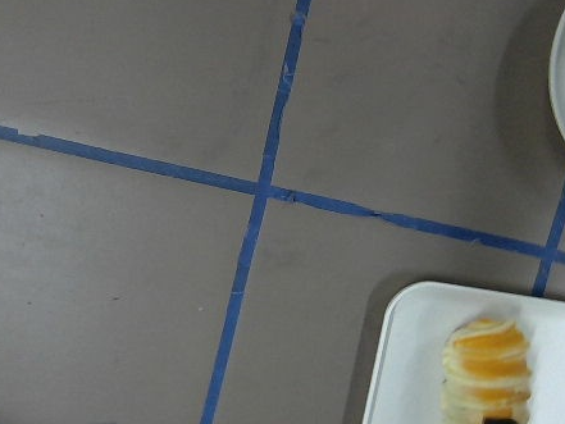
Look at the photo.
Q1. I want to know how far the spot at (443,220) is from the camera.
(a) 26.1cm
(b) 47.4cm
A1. b

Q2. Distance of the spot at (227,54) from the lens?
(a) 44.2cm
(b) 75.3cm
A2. a

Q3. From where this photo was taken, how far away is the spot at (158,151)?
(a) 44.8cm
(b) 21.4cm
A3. a

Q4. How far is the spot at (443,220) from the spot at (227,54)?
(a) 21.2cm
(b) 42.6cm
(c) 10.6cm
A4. a

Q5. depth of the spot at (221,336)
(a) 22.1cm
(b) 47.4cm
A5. b

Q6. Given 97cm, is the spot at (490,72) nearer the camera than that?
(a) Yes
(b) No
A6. a

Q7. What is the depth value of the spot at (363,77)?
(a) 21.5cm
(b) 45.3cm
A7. b

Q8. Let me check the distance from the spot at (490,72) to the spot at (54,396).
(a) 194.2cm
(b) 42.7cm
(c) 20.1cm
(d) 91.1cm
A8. b

